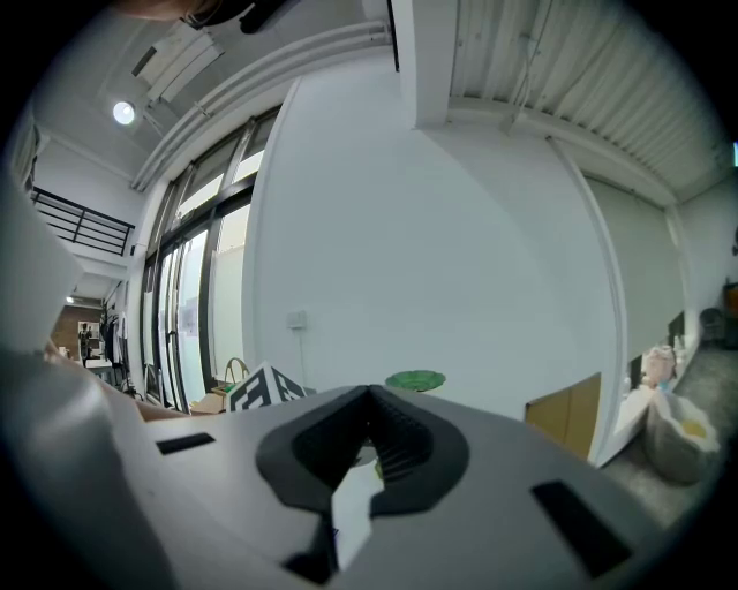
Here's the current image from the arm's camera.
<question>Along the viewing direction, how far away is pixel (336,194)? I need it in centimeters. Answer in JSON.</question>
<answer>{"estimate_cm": 87.1}</answer>
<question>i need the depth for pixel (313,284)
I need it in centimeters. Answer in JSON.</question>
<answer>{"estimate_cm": 82.7}</answer>
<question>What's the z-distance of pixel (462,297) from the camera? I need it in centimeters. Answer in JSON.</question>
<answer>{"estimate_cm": 70.9}</answer>
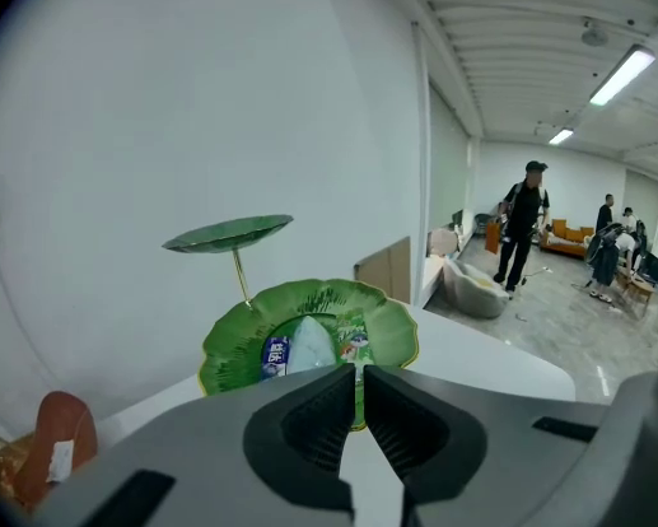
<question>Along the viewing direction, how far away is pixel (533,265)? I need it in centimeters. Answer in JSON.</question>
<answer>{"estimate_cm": 248.3}</answer>
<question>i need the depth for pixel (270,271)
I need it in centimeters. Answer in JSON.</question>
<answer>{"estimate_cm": 59.6}</answer>
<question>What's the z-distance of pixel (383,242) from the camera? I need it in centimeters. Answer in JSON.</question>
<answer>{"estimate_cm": 104.7}</answer>
